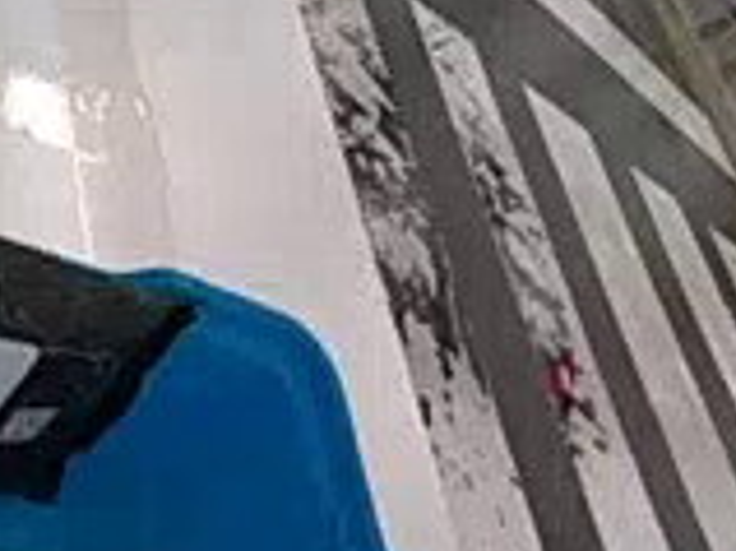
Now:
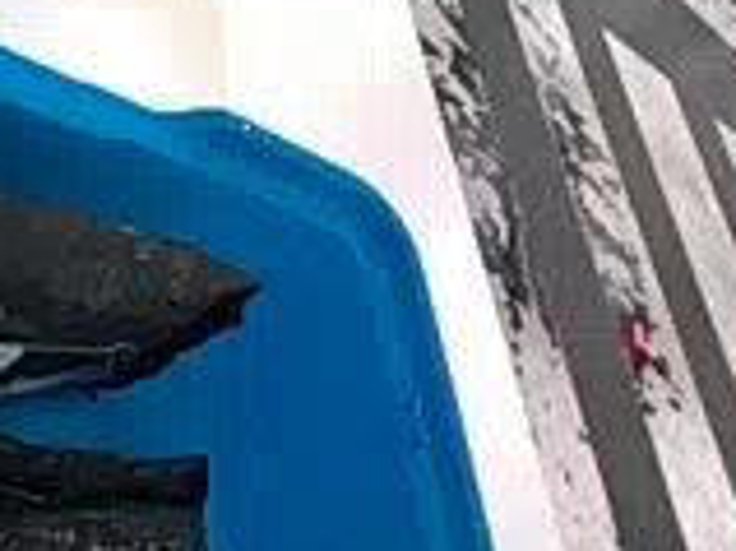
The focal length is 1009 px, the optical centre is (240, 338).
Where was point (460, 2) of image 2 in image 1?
[386, 63]
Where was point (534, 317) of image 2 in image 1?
[464, 365]
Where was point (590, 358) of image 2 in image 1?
[518, 403]
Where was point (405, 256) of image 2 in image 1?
[327, 381]
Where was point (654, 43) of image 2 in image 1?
[572, 95]
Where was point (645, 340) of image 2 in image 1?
[571, 383]
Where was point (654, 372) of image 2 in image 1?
[580, 415]
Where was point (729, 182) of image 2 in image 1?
[646, 228]
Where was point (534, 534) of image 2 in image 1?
out of view
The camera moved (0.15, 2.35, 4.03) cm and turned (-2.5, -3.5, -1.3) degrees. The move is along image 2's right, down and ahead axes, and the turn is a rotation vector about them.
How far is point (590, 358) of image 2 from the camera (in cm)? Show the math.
Same point in image 1: (518, 403)
Lens distortion: small
Corrected for the turn = (518, 403) rotated by (2.5, 3.5, 1.3) degrees = (584, 367)
Disparity in y = 367 - 358 = 9 px, too small to triangulate
Depth ≈ 237.8 cm
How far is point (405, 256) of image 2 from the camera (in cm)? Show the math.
Same point in image 1: (327, 381)
Lens distortion: small
Corrected for the turn = (327, 381) rotated by (2.5, 3.5, 1.3) degrees = (389, 340)
Disparity in y = 340 - 256 = 84 px
Pixels from centre = 340 - 338 = 2 px
Depth = (focal length * move down - pixels from centre * move ahead) / disparity = (1009 * 2.35 - 2 * 4.03) / 84 = (2371.15 - 8.06) / 84 = 2363.09 / 84 = 28.1 cm
